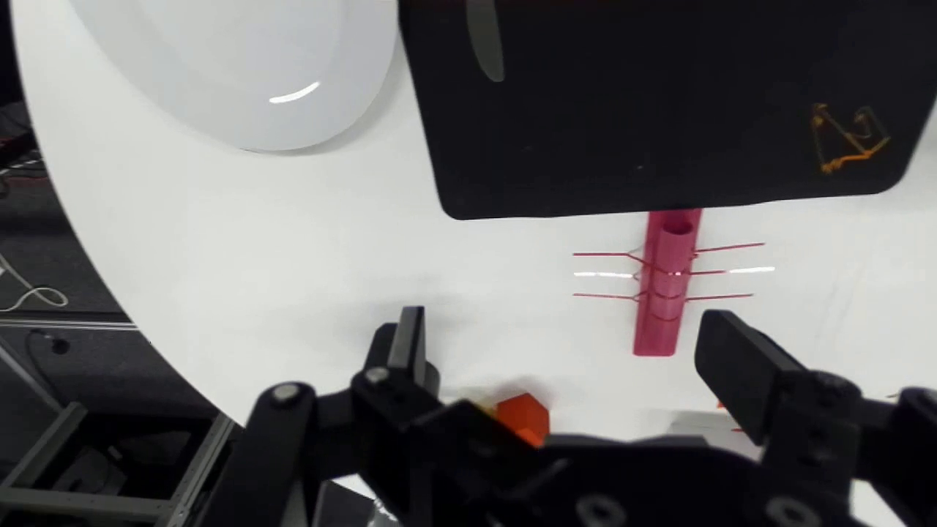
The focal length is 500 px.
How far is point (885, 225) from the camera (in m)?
0.421
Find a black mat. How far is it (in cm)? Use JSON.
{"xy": [622, 146], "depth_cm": 40.2}
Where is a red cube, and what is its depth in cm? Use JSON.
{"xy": [523, 416], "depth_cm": 61.2}
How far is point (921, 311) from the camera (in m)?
0.472
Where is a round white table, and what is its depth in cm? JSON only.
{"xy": [293, 241], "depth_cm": 51.9}
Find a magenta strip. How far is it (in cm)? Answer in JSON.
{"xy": [659, 337], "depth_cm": 50.2}
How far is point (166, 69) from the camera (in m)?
0.400
